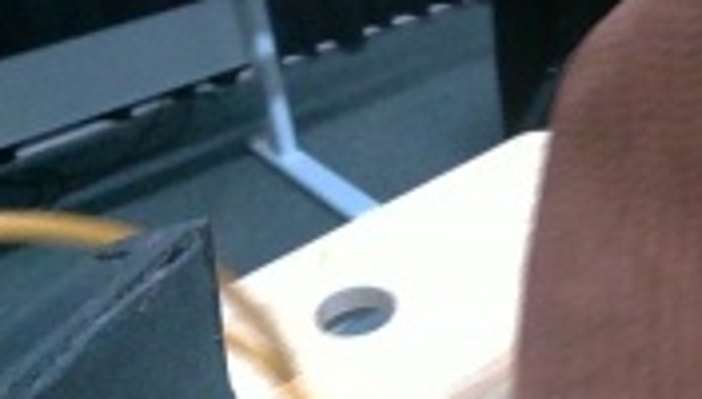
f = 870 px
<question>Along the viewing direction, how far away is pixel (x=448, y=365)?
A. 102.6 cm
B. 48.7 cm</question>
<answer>B</answer>
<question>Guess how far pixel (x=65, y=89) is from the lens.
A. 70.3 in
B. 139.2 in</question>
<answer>A</answer>
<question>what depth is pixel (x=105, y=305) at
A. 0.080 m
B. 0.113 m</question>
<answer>A</answer>
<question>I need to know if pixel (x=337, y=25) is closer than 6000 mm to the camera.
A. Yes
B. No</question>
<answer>A</answer>
